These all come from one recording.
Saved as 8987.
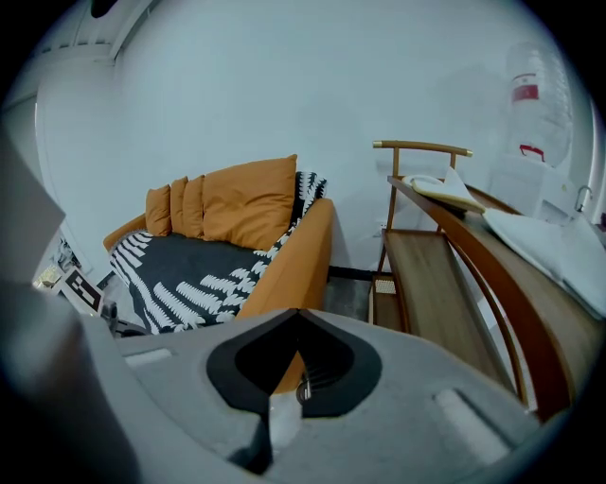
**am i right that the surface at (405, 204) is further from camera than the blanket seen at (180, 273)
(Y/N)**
Y

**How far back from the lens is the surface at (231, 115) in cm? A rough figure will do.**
52cm

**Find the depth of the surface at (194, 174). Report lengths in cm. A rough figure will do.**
74cm

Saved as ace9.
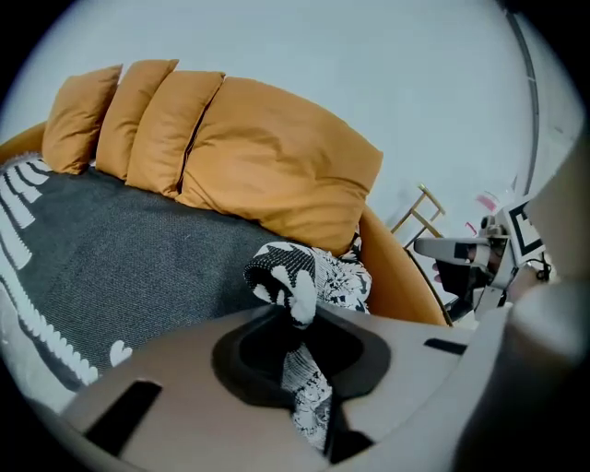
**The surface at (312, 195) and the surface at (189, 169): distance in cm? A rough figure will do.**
30cm

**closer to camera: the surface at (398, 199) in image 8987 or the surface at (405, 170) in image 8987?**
The surface at (405, 170) in image 8987

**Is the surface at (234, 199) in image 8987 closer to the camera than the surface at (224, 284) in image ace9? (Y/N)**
N

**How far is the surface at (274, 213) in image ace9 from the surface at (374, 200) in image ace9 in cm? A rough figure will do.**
55cm

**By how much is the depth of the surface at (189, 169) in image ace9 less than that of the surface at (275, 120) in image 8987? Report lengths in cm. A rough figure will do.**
25cm

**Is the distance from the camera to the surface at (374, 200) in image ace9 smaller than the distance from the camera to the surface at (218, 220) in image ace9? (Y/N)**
N

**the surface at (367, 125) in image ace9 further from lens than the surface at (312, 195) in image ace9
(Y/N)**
Y

